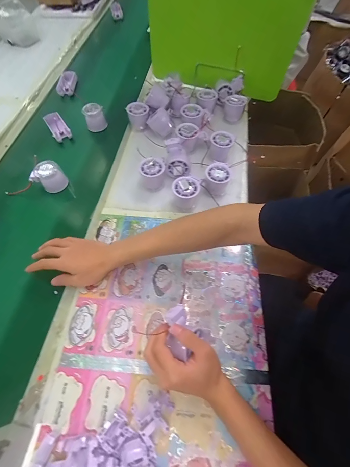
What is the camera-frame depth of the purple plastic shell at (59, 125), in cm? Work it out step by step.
Edges: (46, 114), (62, 142)
Physical span across the line of sight ≈ 9.0 cm
Span in pixels = √((62 − 46)² + (142 − 114)²) = 32 px
Focal length ≈ 230 px
Depth = focal length × physical span / span in pixels = 230 × 9.0 / 32 = 64.7 cm
